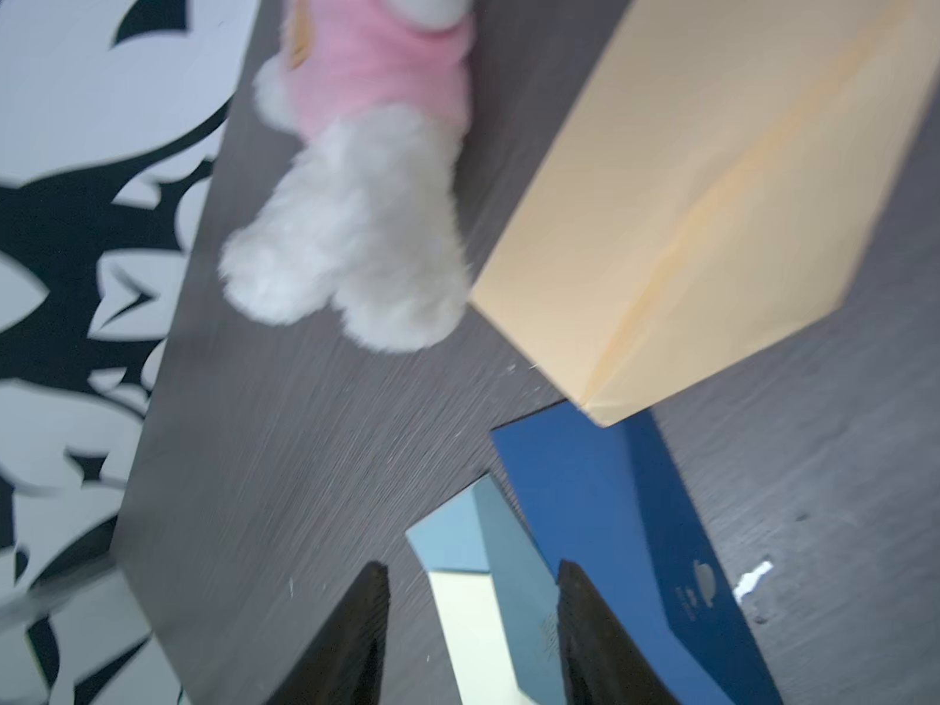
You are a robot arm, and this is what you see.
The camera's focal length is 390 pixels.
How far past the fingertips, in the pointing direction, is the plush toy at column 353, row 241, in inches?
Estimated 5.2in.
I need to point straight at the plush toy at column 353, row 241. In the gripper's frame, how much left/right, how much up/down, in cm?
Go 6.3cm to the left and 4.9cm up.
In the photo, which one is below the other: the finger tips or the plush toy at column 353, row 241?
In the photo, the finger tips are below the plush toy at column 353, row 241.
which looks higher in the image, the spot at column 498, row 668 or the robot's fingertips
The robot's fingertips are higher in the image.
